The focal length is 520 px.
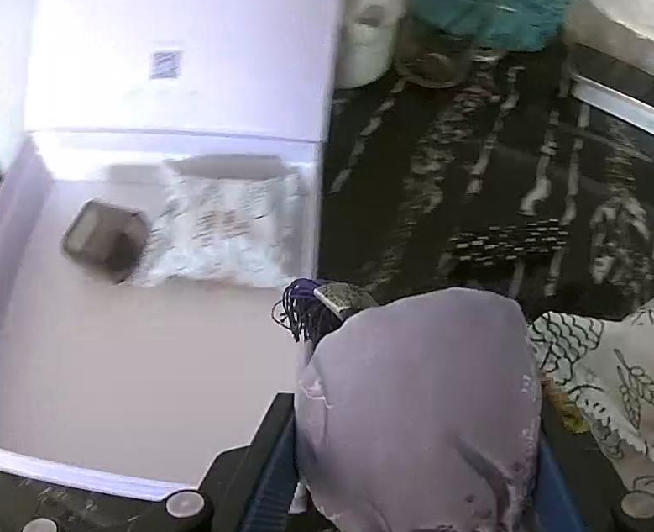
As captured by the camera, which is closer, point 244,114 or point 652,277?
point 244,114

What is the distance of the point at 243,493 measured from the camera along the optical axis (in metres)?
0.085

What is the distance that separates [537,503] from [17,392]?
31.9 cm

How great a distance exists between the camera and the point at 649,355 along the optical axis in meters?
0.111

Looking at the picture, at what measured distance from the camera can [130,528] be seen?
75mm

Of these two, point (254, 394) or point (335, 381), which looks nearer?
point (335, 381)

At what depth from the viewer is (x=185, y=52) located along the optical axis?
1.043 ft

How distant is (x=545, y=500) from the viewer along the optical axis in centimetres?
8.7

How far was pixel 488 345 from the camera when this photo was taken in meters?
0.102

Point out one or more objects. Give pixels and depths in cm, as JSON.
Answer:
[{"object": "open box", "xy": [26, 351], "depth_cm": 30.4}, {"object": "dark case", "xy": [106, 240], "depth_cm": 31.7}, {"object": "purple pouch", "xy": [421, 419], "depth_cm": 9.5}]

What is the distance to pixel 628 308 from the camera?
0.360 meters

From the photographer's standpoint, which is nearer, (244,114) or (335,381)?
(335,381)

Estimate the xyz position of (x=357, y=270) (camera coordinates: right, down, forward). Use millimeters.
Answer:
(21, 3, 361)

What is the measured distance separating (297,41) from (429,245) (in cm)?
17.5

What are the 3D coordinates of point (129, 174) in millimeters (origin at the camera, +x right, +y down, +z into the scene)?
(-153, -68, 372)

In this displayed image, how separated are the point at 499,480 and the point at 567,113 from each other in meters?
0.489

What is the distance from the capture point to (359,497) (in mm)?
97
